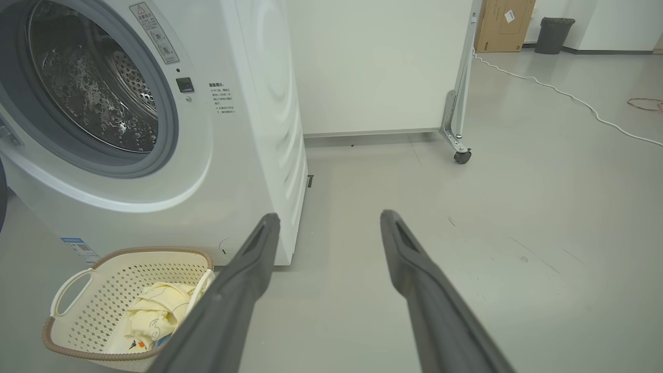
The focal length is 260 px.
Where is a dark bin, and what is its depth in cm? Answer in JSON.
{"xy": [554, 36], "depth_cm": 229.3}
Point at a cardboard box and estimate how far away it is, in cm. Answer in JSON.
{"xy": [504, 25], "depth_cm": 230.6}
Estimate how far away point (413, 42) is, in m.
0.883
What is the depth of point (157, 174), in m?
0.493
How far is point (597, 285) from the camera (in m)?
0.543
